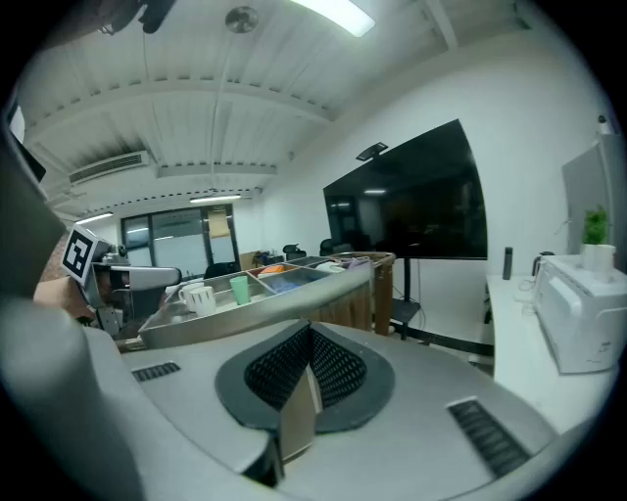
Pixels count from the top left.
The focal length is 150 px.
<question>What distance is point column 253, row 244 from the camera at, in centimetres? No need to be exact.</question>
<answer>415 cm</answer>
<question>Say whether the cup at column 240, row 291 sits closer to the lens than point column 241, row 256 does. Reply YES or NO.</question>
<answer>YES</answer>
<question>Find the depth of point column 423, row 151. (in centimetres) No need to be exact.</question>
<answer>60 cm</answer>
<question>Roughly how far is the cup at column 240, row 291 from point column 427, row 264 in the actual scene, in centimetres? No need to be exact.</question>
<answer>145 cm</answer>
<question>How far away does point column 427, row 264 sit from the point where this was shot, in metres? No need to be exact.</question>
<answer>1.11 m</answer>
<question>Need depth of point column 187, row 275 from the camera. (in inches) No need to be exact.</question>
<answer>128 in</answer>
